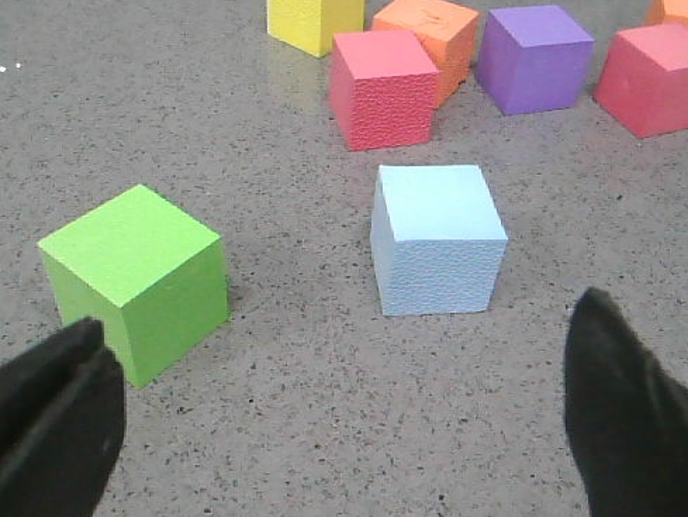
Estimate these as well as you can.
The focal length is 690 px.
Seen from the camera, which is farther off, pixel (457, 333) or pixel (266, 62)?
pixel (266, 62)

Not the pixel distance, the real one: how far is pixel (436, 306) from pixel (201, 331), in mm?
127 mm

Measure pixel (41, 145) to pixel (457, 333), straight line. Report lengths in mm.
306 mm

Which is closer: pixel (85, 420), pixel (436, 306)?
pixel (85, 420)

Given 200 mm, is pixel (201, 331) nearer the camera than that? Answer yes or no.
no

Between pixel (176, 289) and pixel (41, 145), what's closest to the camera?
pixel (176, 289)

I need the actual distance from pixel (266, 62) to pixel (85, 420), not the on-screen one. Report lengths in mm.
509 mm

